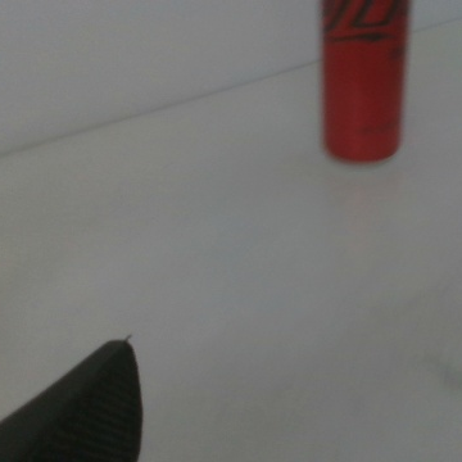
<question>alignment move for the can at pixel [363, 77] (cm)?</question>
<answer>right by 4.0 centimeters; up by 2.6 centimeters</answer>
<question>find the forward offset of the can at pixel [363, 77] from the fingertips along the gripper's axis
Give it in cm.</question>
<answer>27.2 centimeters</answer>
